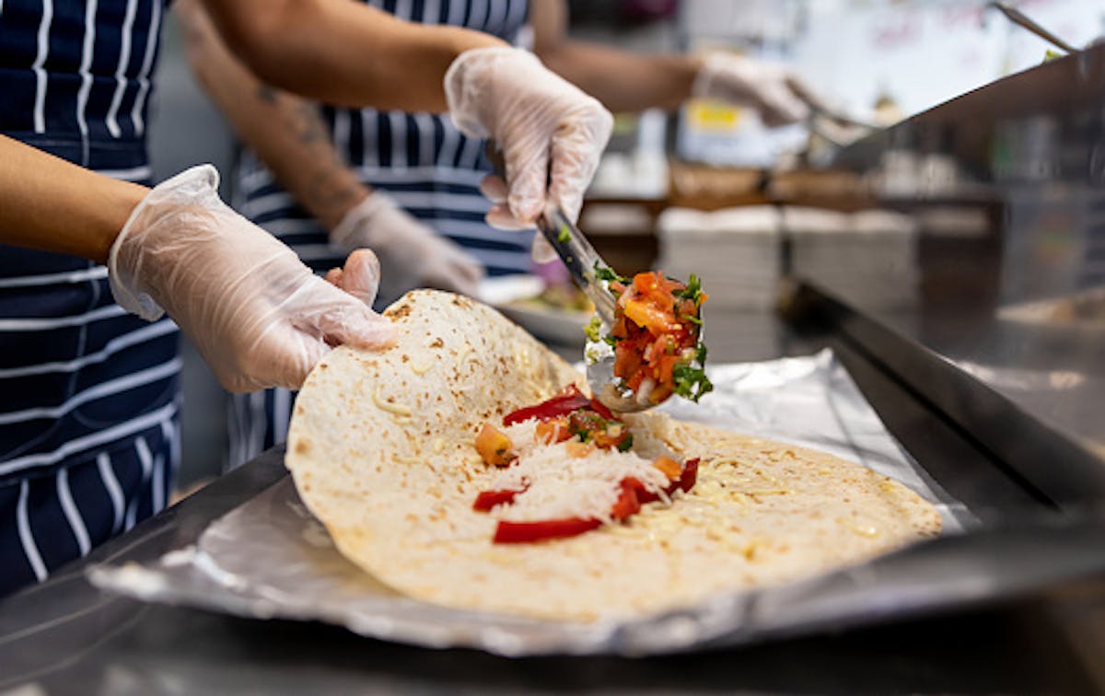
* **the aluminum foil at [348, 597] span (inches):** 12.9
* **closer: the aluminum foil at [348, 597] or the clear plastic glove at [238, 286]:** aluminum foil
